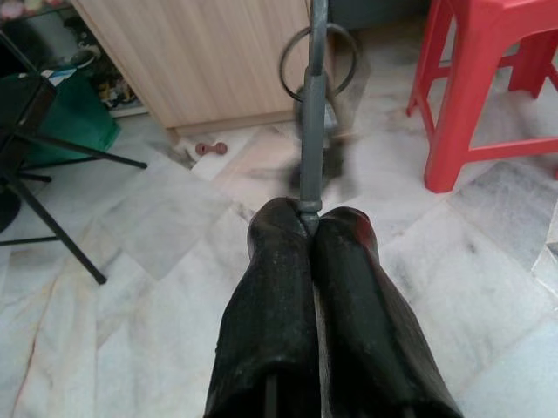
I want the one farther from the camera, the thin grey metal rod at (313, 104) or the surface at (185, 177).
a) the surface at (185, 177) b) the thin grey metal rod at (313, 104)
a)
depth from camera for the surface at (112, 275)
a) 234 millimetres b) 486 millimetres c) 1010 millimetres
c)
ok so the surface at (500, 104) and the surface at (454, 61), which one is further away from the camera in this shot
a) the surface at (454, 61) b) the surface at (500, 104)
b)
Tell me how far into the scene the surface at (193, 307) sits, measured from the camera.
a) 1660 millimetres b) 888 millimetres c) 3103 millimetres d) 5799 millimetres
b)
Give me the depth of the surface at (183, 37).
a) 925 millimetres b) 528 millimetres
a)
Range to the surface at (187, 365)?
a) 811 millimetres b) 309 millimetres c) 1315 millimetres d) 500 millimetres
a)
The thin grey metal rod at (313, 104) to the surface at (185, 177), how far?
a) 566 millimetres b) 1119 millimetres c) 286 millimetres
b)
